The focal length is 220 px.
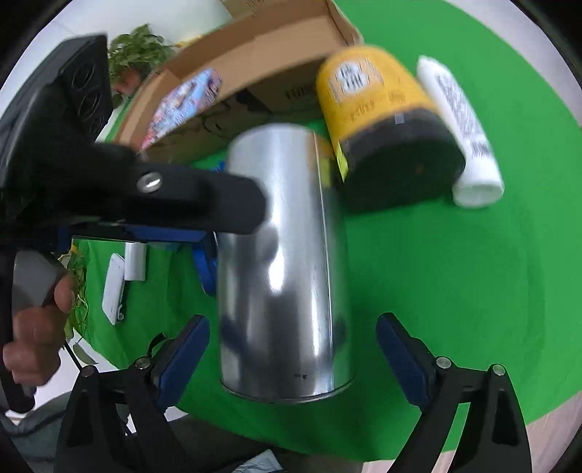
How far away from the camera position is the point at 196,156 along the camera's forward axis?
0.722 feet

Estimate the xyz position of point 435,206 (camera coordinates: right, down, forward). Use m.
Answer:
(0.100, -0.028, 0.131)

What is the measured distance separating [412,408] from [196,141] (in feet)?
0.979

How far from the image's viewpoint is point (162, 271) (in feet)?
0.674

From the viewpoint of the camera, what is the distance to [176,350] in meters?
0.071

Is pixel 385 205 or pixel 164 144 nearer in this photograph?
pixel 385 205

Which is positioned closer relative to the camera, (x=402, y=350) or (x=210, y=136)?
(x=402, y=350)

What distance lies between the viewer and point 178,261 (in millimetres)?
199

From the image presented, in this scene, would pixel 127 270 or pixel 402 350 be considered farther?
pixel 127 270

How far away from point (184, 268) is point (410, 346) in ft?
0.630

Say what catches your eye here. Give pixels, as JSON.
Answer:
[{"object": "yellow jar", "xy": [382, 120]}, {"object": "silver metal can", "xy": [284, 262]}, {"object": "leafy plant", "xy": [138, 47]}, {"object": "white tube", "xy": [462, 127]}]

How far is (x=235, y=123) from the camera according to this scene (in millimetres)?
182

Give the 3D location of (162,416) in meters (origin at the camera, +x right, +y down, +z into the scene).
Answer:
(-0.035, 0.046, 0.041)

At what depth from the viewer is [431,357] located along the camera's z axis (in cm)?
6.6

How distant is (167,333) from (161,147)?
194 millimetres

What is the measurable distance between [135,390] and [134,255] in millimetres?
208

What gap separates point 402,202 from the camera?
13.5cm

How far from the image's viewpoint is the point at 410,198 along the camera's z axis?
129mm
